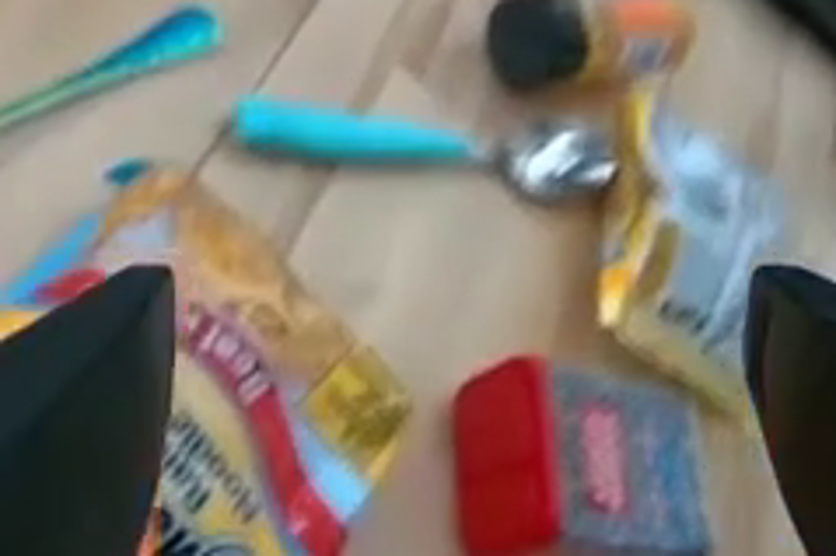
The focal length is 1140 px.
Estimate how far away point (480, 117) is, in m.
0.515
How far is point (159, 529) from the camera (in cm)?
30.0
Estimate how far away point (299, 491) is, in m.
0.331
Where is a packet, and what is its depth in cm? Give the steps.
Location: (694, 208)
Endpoints: (602, 242), (758, 260)
Span in pixels = sqrt((758 - 602)**2 + (260 - 242)**2) = 157 px
Actual span ~ 7.0 cm
Depth = focal length * actual span / span in pixels = 1140 * 7.0 / 157 = 50.8 cm
